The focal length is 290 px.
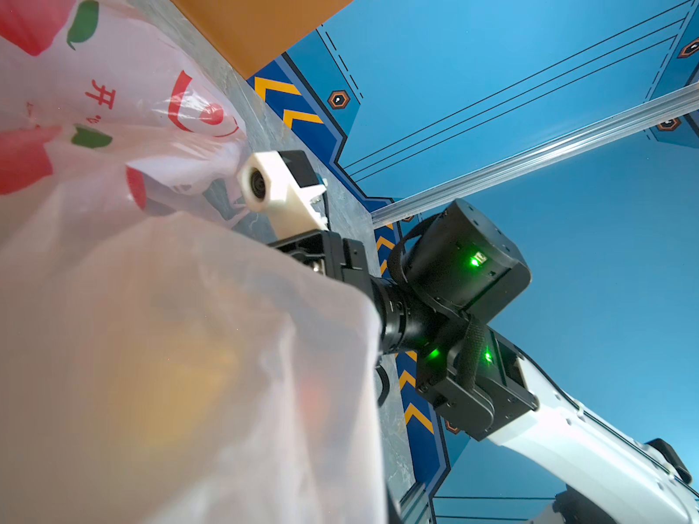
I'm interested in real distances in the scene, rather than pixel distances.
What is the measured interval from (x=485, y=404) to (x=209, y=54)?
1.799ft

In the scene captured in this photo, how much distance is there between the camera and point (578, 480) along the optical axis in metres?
0.236

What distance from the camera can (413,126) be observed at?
69.7 cm

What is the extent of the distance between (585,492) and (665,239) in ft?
2.407

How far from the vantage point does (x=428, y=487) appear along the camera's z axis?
753mm

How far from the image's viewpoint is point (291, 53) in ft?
1.671

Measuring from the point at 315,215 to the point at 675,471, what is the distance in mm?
386

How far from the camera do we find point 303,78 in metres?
0.553

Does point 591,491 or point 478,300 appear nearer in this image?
point 478,300

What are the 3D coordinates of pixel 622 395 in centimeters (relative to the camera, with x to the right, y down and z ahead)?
(59.9, 27.3, 65.0)

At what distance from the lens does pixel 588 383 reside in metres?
0.681

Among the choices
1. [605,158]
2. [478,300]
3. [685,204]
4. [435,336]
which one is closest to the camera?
[478,300]

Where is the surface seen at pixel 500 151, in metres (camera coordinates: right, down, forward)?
(0.424, -0.291, 0.819)

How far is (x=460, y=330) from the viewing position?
208mm

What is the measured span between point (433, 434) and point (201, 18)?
37.78 inches

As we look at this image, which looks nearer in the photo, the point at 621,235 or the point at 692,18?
the point at 692,18

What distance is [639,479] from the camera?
0.753ft

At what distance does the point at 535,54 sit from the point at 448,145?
0.246 meters

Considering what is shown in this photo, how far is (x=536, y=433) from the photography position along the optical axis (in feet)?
0.729

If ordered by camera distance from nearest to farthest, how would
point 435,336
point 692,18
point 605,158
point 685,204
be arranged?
point 435,336, point 692,18, point 685,204, point 605,158

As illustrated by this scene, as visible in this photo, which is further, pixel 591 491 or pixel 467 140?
pixel 467 140

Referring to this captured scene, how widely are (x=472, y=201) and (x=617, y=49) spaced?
42.1 centimetres

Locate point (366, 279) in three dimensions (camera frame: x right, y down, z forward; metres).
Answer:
(0.009, 0.009, 0.162)
